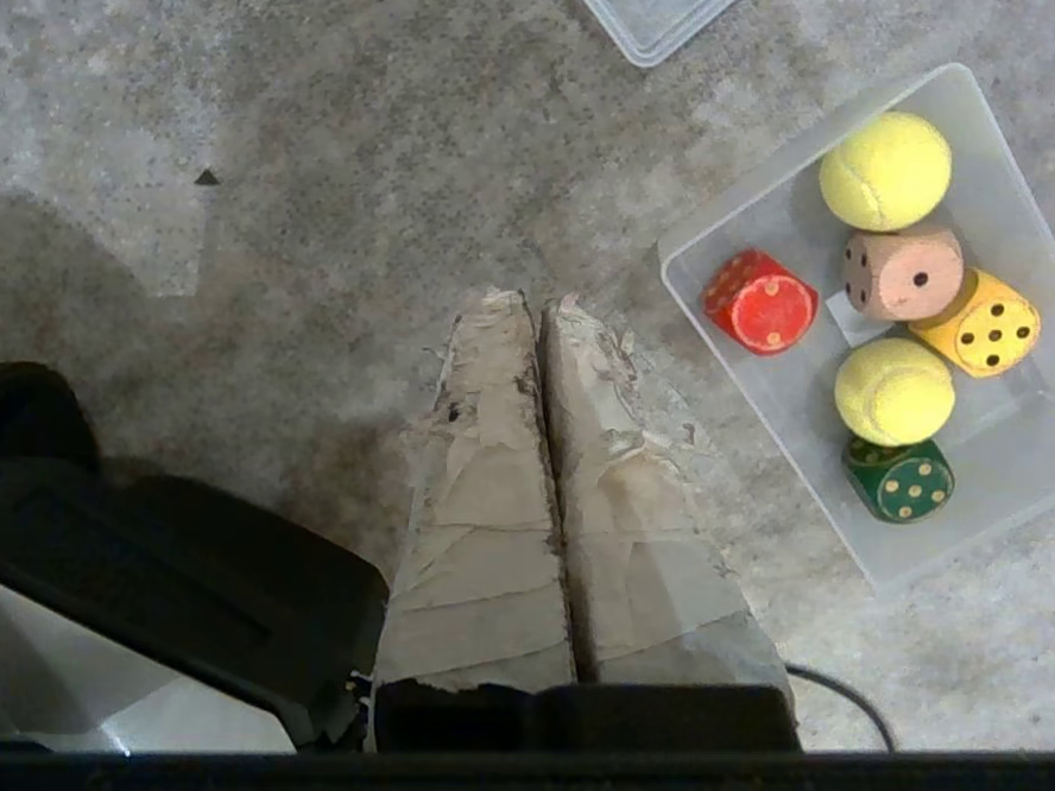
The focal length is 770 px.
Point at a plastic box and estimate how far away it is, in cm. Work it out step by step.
Location: (1049, 435)
Opposite edges: (796, 137), (1003, 531)
Apparent span = √((1003 - 796)² + (531 - 137)²) = 445 px
Actual span ≈ 26.6 cm
Distance = focal length × actual span / apparent span = 770 × 26.6 / 445 = 46.0 cm
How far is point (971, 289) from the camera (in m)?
0.44
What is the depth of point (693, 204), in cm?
46.8
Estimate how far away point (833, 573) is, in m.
0.56
